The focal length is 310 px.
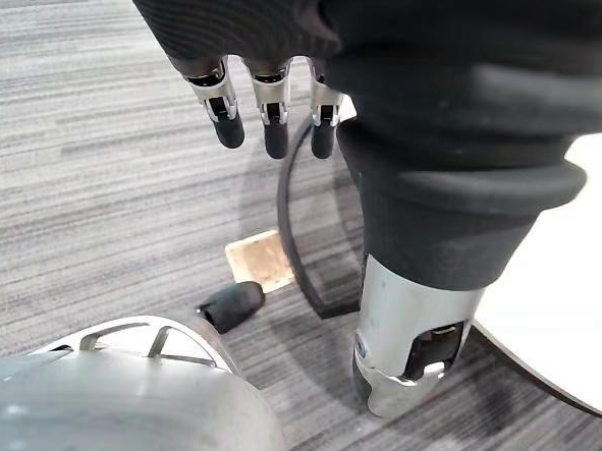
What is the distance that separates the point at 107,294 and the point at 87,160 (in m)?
0.271

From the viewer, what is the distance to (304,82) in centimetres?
77.5

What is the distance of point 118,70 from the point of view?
2.281 ft

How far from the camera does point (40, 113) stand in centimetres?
63.0

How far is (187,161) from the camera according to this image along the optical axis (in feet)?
2.128

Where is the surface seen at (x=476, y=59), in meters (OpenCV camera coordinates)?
(0.029, -0.028, 0.051)

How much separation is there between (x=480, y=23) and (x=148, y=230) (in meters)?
0.626

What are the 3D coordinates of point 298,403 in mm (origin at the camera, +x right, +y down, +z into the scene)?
(-4, 298, 512)

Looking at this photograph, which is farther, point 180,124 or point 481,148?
point 180,124

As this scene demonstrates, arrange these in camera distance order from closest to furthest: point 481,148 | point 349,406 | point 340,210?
point 481,148
point 349,406
point 340,210

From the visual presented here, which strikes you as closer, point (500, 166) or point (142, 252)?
point (500, 166)

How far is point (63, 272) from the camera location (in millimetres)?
538

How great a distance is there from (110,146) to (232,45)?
0.668 m

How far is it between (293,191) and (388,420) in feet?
1.520

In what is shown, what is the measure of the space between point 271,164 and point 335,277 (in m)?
0.282

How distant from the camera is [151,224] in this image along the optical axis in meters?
0.592

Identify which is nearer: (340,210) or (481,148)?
(481,148)

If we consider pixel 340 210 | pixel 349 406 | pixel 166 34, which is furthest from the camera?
pixel 340 210

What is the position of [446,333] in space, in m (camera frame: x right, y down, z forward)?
(0.045, 0.033, 0.094)

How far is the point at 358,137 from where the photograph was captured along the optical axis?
0.074m

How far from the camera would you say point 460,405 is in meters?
0.553

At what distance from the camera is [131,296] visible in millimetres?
542

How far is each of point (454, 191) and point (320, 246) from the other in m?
0.565
